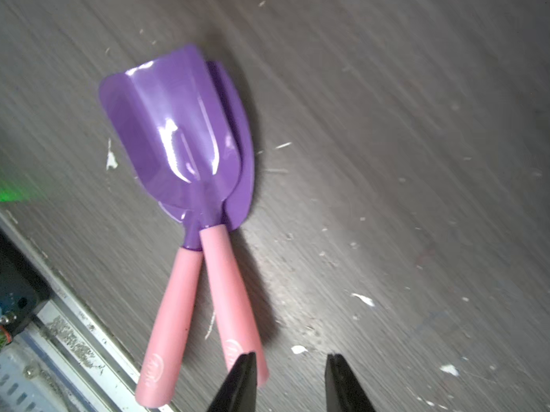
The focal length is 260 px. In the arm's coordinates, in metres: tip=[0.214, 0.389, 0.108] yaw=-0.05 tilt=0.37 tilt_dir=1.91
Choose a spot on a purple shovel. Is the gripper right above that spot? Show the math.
Purple shovel: pixel (172, 103)
Where the gripper would land: (316, 276)
Error right in the picture ≈ -0.085 m
Error up in the picture ≈ 0.104 m
Picture right, in the arm's axes = (cos(yaw), sin(yaw)) = (cos(-0.05), sin(-0.05)) = (0.999, -0.050)
Picture up, in the arm's axes = (-sin(yaw), cos(yaw)) = (0.050, 0.999)
Move = error right × picture right + error up × picture up = -0.085 × (0.999, -0.050) + 0.104 × (0.050, 0.999) = (-0.080, 0.108) m
New position = tip + move = (0.214, 0.389) + (-0.080, 0.108) = (0.134, 0.497) m
Length of the move = √((-0.080)² + 0.108²) = 0.134 m
Lined up (within 0.02 m)? 0.134 ≥ 0.02, so no
